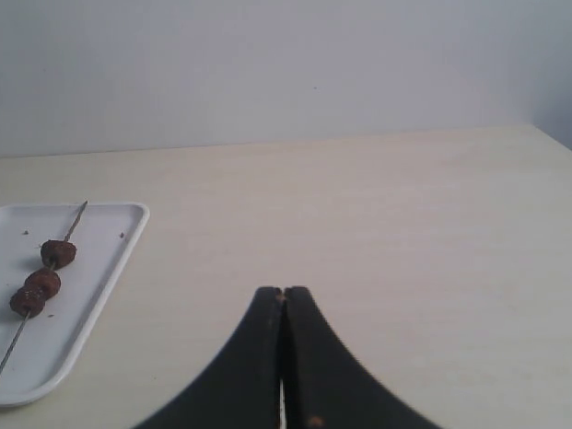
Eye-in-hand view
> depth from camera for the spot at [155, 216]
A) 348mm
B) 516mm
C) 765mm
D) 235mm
B) 516mm
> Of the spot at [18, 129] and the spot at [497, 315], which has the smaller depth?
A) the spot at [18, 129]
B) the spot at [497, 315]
B) the spot at [497, 315]
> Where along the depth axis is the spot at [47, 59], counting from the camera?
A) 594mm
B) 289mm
A) 594mm
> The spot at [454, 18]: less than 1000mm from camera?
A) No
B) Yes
B) Yes
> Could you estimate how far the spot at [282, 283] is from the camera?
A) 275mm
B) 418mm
B) 418mm
